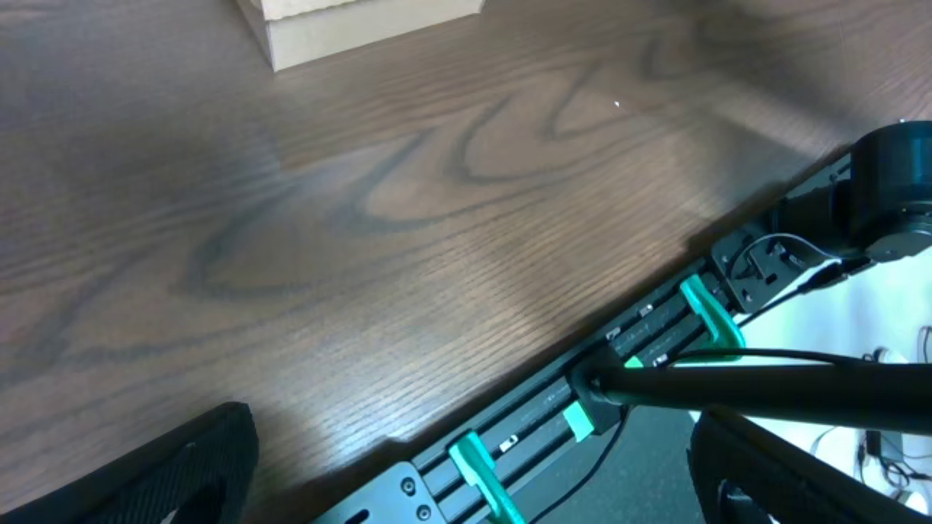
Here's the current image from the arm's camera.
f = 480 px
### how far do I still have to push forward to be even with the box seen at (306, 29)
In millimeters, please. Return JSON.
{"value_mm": 299}

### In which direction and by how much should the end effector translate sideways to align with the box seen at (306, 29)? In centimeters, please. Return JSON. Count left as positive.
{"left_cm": 11.5}

